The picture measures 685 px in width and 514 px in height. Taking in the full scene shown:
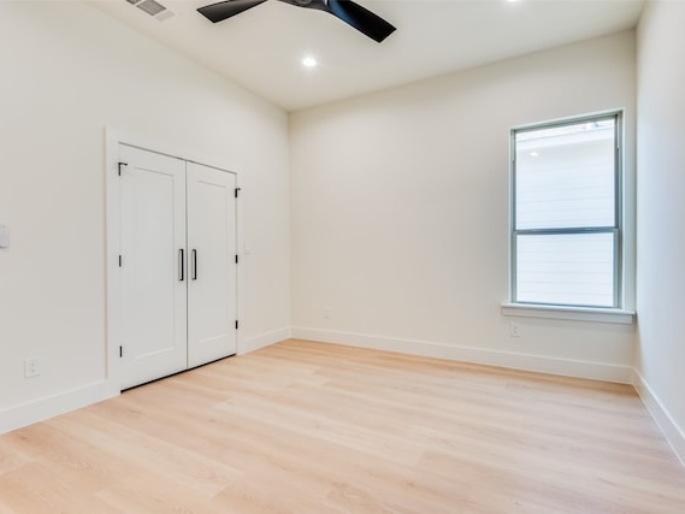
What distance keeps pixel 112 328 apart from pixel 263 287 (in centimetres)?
178

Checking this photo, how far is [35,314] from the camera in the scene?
99.1 inches

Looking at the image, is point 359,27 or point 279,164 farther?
point 279,164

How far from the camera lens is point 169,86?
134 inches

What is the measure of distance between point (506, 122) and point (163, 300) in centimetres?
370

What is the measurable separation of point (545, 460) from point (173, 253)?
3295 mm

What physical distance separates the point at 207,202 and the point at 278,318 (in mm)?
1751

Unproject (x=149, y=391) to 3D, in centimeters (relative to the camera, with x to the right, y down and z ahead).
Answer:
(-161, 113, 305)

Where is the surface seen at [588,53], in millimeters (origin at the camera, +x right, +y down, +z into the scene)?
(2201, -1821, 3185)

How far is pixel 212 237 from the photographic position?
3.82 m

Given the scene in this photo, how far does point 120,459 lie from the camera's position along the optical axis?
2.04 meters

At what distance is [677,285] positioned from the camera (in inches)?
82.0

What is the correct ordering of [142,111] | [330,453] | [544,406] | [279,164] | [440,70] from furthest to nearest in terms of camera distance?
[279,164] → [440,70] → [142,111] → [544,406] → [330,453]

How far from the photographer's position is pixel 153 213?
326 cm

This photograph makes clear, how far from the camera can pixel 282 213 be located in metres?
4.78

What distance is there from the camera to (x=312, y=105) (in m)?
4.65

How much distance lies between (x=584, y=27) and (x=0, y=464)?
508 centimetres

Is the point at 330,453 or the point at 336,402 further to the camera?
the point at 336,402

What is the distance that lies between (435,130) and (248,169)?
7.12 feet

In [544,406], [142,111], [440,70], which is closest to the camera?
[544,406]

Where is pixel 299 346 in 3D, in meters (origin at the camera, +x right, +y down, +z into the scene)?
(-0.53, 1.10, 4.46)

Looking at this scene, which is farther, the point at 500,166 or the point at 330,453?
the point at 500,166

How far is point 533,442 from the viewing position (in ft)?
7.06
